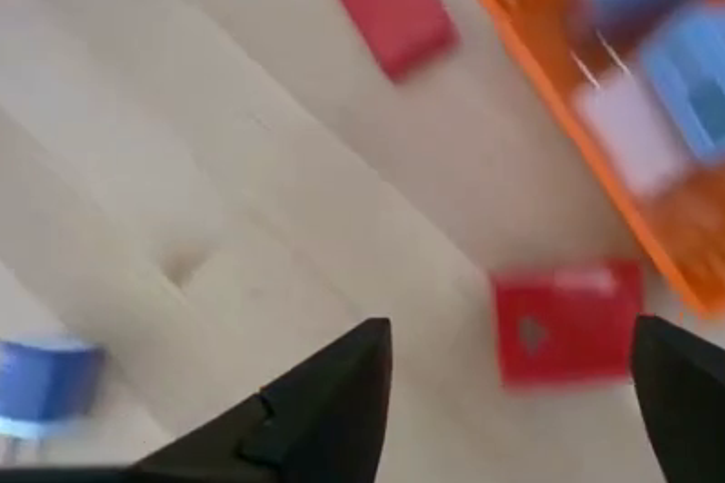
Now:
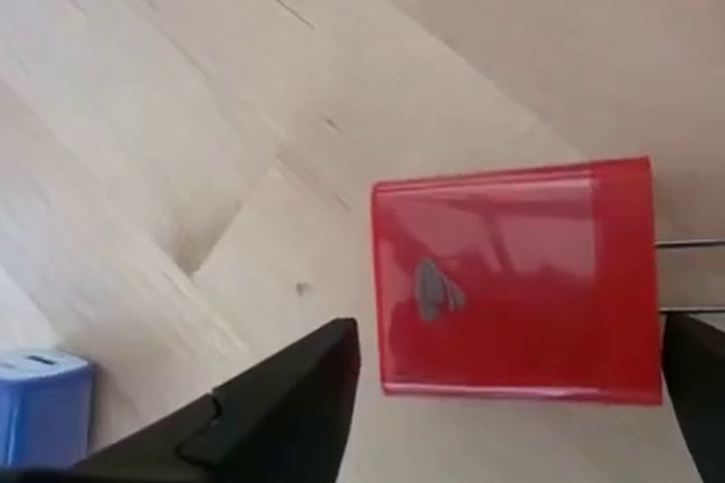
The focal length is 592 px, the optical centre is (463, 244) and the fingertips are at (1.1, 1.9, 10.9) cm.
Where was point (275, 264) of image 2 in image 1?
[242, 279]
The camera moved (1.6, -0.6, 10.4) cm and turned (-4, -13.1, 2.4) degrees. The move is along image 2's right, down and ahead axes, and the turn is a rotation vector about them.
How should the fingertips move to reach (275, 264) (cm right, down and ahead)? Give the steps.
Same point in image 1: (242, 279)
Lens distortion: small
Corrected for the turn = (242, 279) rotated by (4, 13.1, -2.4) degrees = (387, 243)
Parallax in x = 387 - 275 = 112 px
Pixels from centre = 387 - 463 = -76 px
Depth = (focal length * move right - pixels from centre * move ahead) / parallax = (592 * 1.6 - (-76) * 10.4) / 112 = (947.2 - (-790.4)) / 112 = 1737.6 / 112 = 15.5 cm
Right of the camera = (x - centre x) * depth / focal length = (275 - 463) * 15.5 / 592 = -4.9 cm
Down from the camera = (y - centre y) * depth / focal length = (264 - 244) * 15.5 / 592 = 0.5 cm
From the fingertips = (right, down, depth) - fingertips = (-4.9, 0.5, 15.5) - (1.1, 1.9, 10.9) = (-6.0, -1.4, 4.6) cm
Between the fingers? no
